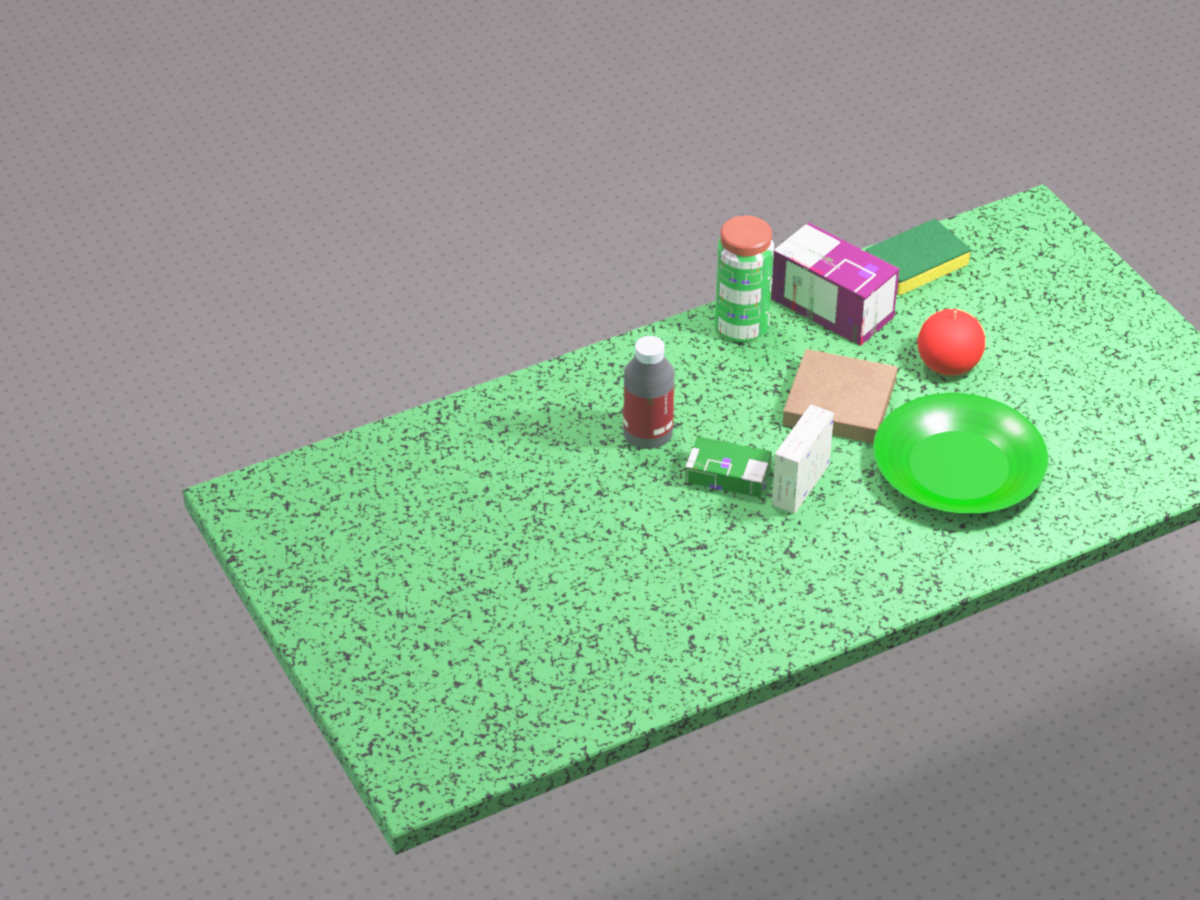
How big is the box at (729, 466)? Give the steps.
Actual span ≈ 8.5 cm
Endpoints: (689, 458), (767, 474)
Apparent span = √((767 - 689)² + (474 - 458)²) = 80 px
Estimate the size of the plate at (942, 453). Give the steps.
Actual span ≈ 18.6 cm
Endpoints: (874, 453), (1047, 453)
Apparent span = 1047 - 874 = 173 px
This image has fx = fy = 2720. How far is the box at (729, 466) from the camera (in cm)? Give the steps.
Depth = focal length · actual span / apparent span = 2720 · 8.5 / 80 = 289.0 cm
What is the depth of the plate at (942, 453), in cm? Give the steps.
Depth = focal length · actual span / apparent span = 2720 · 18.6 / 173 = 292.4 cm
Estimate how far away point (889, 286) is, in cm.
306.8
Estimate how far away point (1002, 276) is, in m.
3.171
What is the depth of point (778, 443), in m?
2.967
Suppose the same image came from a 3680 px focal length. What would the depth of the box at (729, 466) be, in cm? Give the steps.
Depth = focal length · actual span / apparent span = 3680 · 8.5 / 80 = 391.0 cm
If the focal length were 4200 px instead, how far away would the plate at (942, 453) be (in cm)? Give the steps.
Depth = focal length · actual span / apparent span = 4200 · 18.6 / 173 = 451.6 cm
